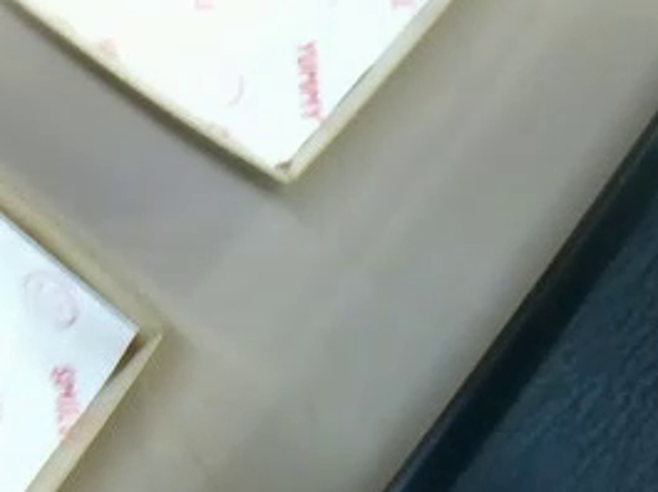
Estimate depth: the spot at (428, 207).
10.3 in
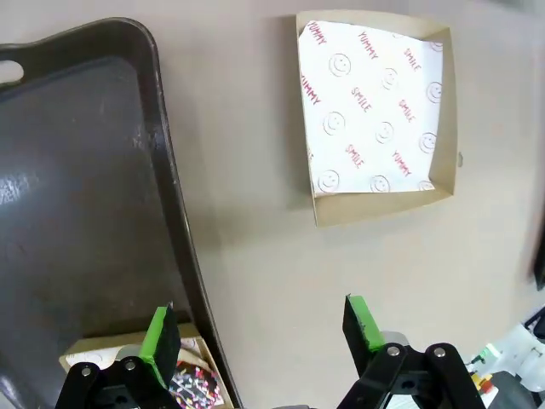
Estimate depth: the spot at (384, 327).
12.3 in
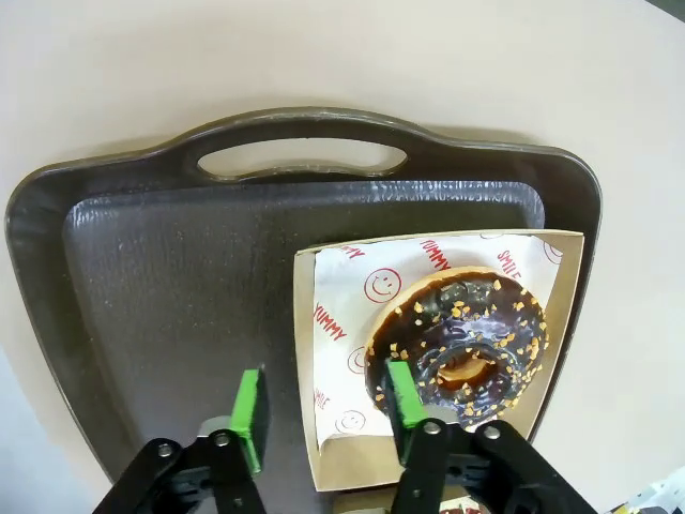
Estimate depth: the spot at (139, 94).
5.8 in
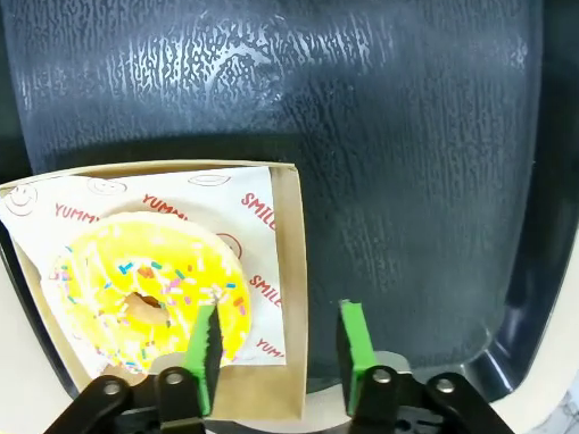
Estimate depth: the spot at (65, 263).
6.3 in
